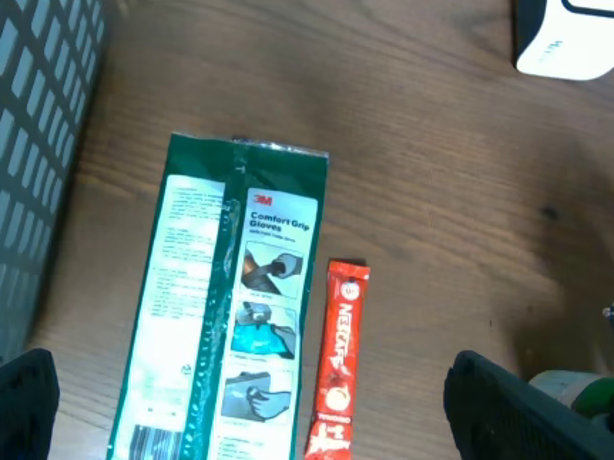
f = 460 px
Pushing the long green glove package rightward: does that bring it nearer the image centre?
1. no
2. yes
=> 2
Does nudging the long green glove package toward the left edge of the picture mean closing in on the small orange-edged packet at pixel (338,445) sideways?
1. yes
2. no
=> 2
